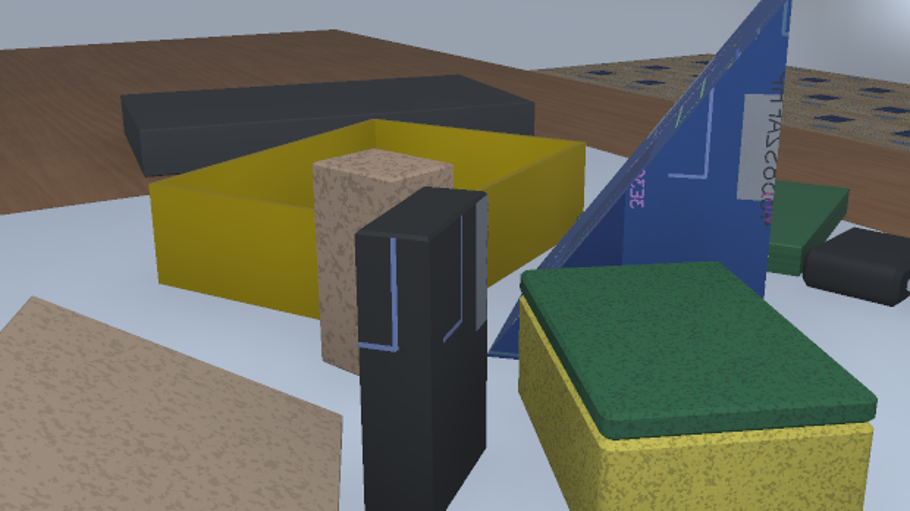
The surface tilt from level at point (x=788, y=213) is 0 deg.
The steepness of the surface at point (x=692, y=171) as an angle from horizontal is 90 deg.
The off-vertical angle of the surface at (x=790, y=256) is 0 deg.
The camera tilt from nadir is 72 deg.
